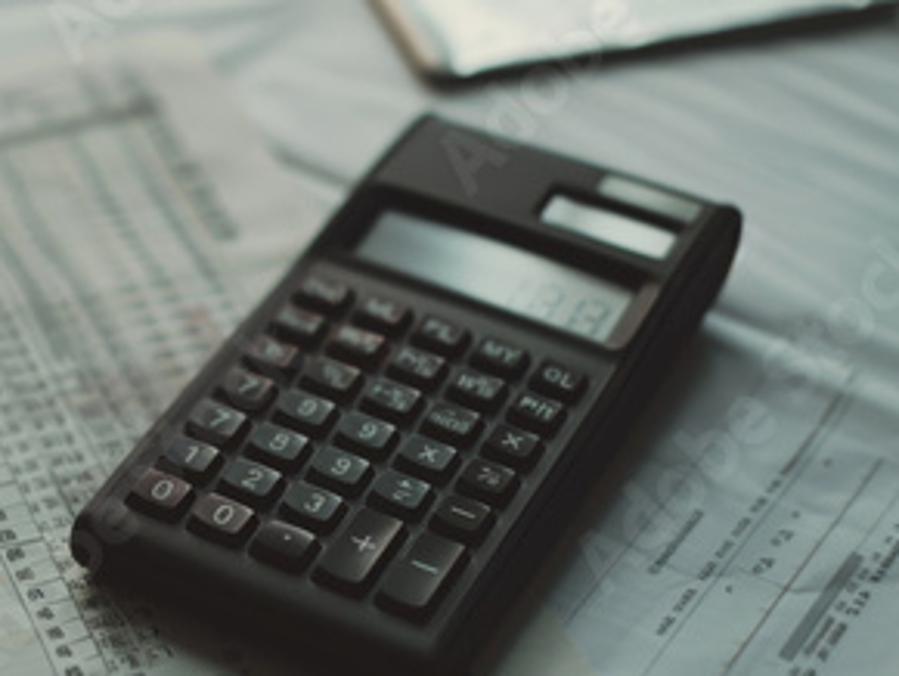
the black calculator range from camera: 47.2cm
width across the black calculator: 7.5cm
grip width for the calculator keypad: 6.7cm
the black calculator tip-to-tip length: 12.4cm
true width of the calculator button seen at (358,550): 1.0cm
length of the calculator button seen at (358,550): 1.7cm
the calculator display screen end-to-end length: 5.5cm
